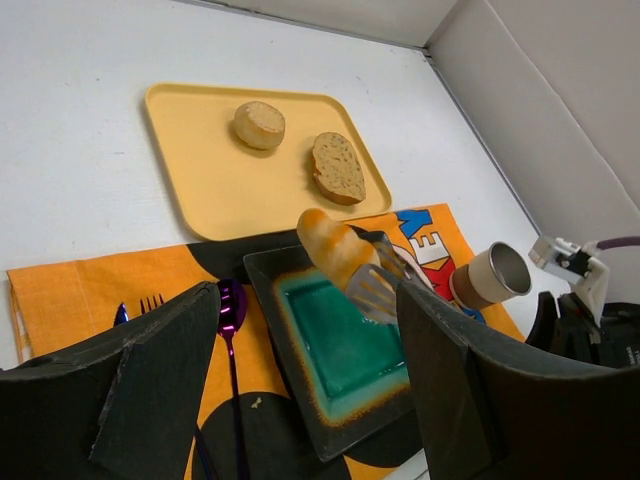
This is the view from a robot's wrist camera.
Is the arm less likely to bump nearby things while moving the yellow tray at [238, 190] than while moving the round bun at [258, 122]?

no

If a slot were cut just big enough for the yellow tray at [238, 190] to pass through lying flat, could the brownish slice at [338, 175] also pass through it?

yes

